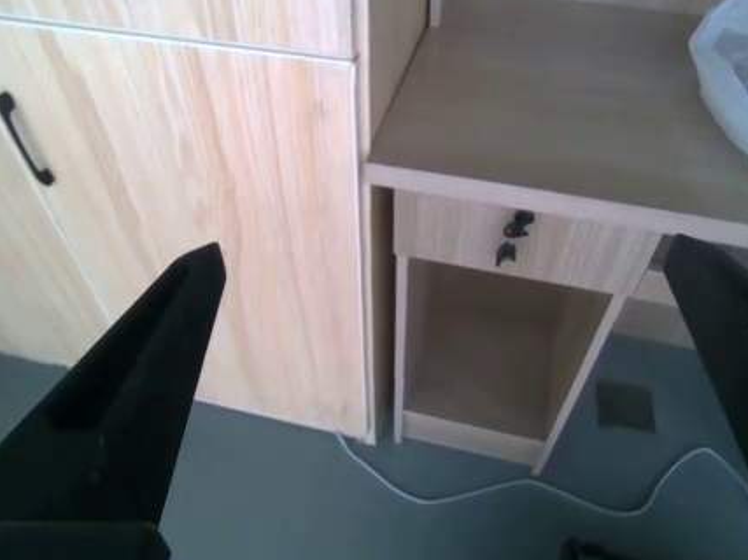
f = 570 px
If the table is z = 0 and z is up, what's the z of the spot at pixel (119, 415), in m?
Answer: Around 0.318 m
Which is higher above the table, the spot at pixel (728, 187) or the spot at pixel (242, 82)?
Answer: The spot at pixel (242, 82)
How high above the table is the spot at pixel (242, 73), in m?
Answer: Around 0.086 m
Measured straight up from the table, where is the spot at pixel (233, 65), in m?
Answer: Around 0.094 m
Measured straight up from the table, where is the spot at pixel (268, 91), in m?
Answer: Around 0.071 m
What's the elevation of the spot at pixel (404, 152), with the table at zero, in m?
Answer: Around 0.000 m
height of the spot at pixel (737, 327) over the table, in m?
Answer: Around 0.313 m
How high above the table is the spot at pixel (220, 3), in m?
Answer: Around 0.150 m
